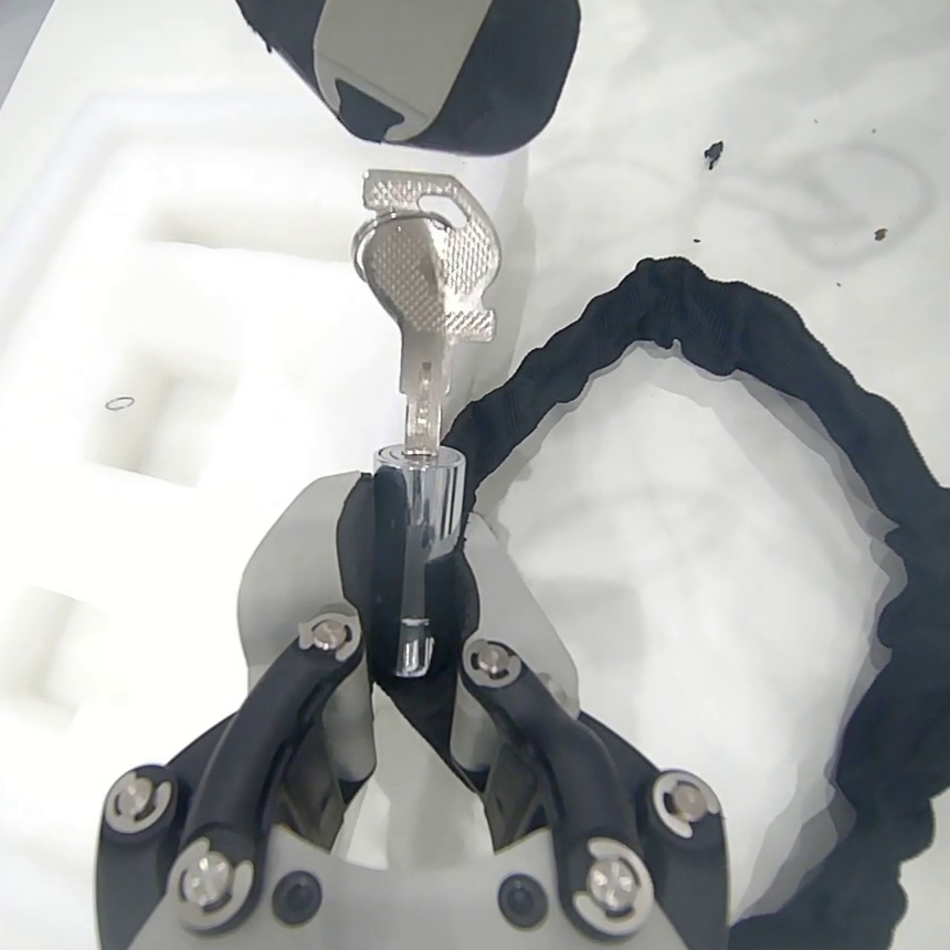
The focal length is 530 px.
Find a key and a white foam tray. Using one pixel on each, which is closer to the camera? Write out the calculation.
Key: at (428, 267), depth: about 10.7 cm
White foam tray: at (25, 627), depth: about 18.1 cm
Depths: 10.7 < 18.1
Closer to the camera: key
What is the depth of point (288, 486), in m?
0.17
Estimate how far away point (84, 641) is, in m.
0.18
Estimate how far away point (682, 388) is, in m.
0.19
